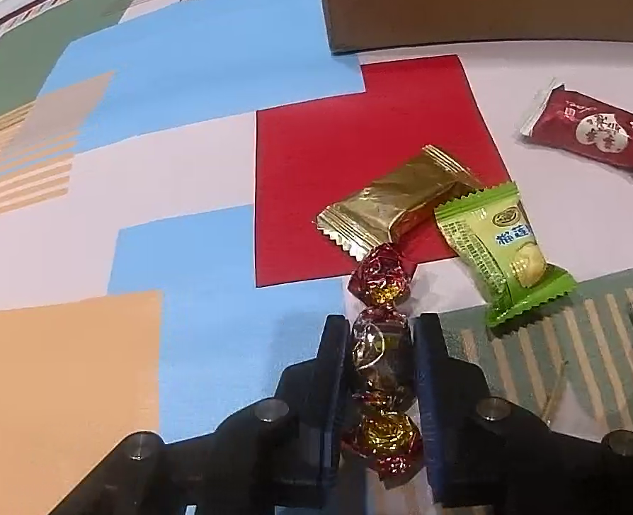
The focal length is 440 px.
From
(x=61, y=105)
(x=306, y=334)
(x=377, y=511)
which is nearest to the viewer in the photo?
(x=377, y=511)

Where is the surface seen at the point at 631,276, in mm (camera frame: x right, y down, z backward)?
(107, 9, -121)

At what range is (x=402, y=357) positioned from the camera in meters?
0.110

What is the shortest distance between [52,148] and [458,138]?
214mm

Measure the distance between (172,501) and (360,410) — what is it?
59 mm

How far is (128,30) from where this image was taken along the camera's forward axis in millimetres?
268

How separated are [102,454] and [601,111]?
22.1 centimetres

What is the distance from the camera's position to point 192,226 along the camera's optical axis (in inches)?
6.42

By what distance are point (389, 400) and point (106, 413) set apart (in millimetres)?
96

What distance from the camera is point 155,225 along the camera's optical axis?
16.7 centimetres

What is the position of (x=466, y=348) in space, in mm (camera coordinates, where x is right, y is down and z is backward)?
(44, 28, -124)

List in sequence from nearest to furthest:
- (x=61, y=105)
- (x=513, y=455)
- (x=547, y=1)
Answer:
(x=513, y=455)
(x=547, y=1)
(x=61, y=105)

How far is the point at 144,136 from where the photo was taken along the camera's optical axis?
0.196m

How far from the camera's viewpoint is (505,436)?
0.070 metres

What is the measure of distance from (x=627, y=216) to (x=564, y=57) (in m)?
0.100

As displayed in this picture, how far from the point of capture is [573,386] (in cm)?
11.0

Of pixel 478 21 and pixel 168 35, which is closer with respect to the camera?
pixel 478 21

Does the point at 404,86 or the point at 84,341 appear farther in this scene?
the point at 404,86

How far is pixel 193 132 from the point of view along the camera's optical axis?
19.0 cm

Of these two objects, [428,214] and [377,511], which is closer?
[377,511]

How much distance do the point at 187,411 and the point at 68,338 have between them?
6.2cm

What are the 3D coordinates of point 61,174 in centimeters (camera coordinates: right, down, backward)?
(-13.4, -3.9, -19.6)

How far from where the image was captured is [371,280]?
0.415ft
